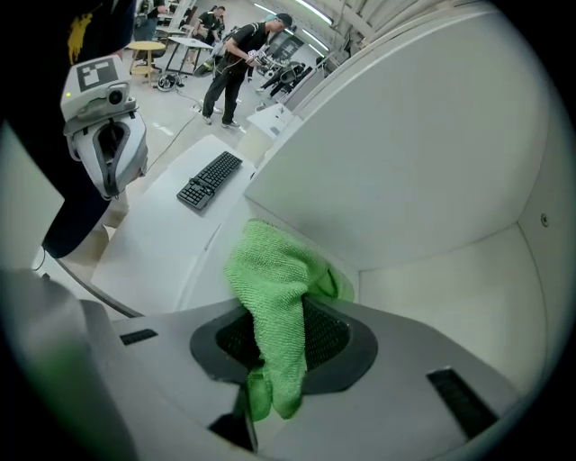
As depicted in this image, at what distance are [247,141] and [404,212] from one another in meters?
1.443

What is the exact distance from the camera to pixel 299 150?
0.082 m

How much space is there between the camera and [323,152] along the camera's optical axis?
0.261ft

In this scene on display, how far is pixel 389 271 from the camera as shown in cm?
19.0

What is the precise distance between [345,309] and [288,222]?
10.0 cm

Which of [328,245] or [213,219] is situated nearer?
[328,245]

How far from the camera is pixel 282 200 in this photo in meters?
0.123

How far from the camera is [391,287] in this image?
17.4cm

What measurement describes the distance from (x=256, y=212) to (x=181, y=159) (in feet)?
2.519

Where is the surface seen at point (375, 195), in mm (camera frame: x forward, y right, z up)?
(96, 69, 26)

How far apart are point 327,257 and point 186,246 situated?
557 mm

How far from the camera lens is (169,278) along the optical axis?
1.293 ft

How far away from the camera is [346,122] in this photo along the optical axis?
6.1 cm

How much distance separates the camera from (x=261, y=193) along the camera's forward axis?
0.121 meters

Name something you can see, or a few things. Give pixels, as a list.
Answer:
- green cloth [274,297]

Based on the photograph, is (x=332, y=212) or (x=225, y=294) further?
(x=332, y=212)

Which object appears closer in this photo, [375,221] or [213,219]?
[375,221]

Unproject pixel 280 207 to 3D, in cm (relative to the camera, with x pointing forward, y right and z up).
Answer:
(13.1, -0.8, 2.0)
